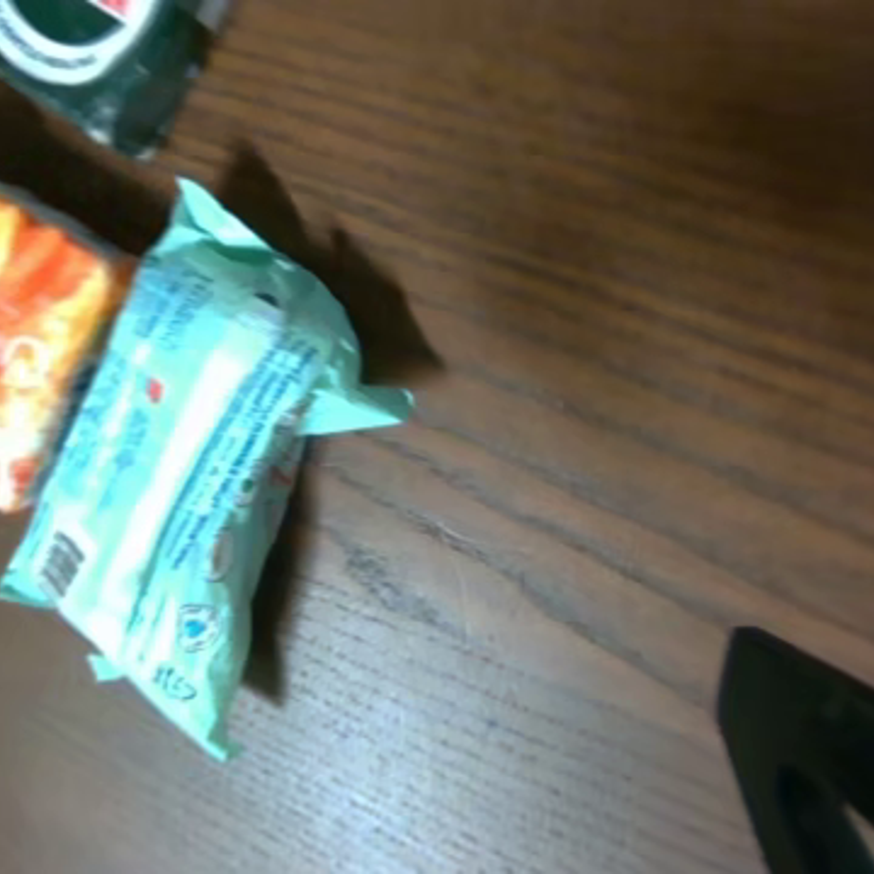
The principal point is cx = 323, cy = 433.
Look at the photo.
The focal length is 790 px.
- What is the vector from the point where the gripper's fingertips close together to the packet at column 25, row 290? Camera axes: x right, y up, z backward. Unit: millimetres.
= (-73, 70, -99)
- the fingertips are the origin. camera axes are x right, y up, z backward. where is the mint wipes pack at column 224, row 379, in millimetres?
= (-21, 47, -79)
